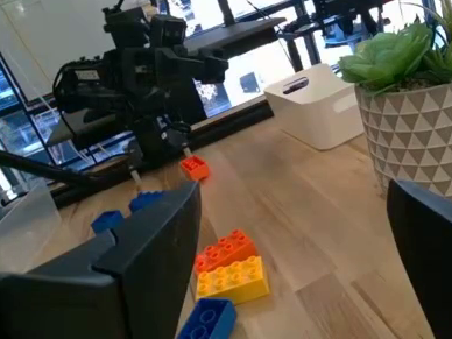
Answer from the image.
Approach-axis distance from fingertips to the blue plastic brick located at (214, 308), please. Report lengths in m.
0.147 m
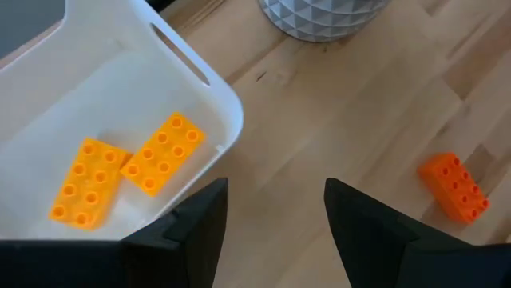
Approach-axis distance from fingertips to the red-orange block located at (445, 177), please. Report lengths in m.
0.124 m
